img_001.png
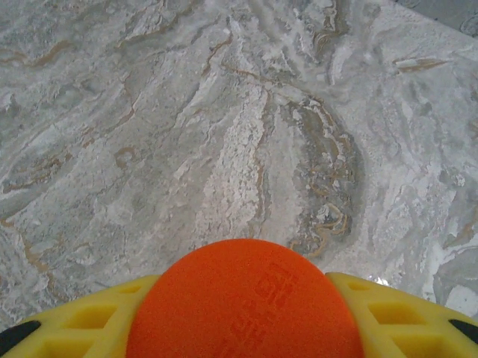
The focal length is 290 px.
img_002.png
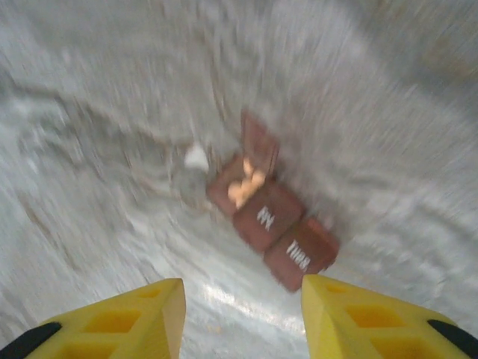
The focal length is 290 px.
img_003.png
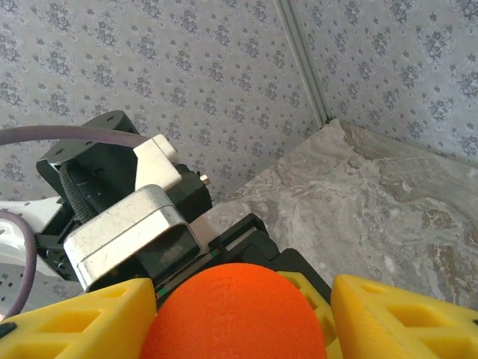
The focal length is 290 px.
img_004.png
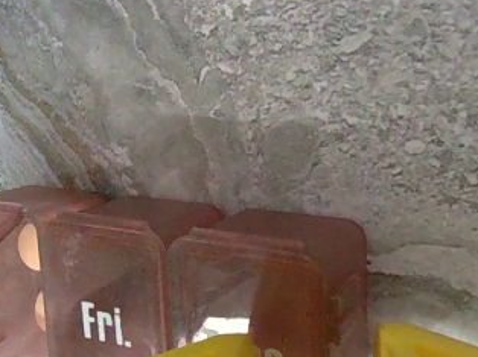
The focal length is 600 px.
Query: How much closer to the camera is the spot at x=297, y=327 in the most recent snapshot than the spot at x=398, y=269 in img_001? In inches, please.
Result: 3.8
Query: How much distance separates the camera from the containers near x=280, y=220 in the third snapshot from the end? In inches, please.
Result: 6.7
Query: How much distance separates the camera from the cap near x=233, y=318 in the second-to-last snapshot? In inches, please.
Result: 3.1
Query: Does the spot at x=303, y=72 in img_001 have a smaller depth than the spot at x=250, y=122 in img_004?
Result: No
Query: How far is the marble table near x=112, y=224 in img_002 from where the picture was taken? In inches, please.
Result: 10.0
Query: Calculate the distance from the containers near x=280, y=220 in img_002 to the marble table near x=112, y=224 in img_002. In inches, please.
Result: 6.3
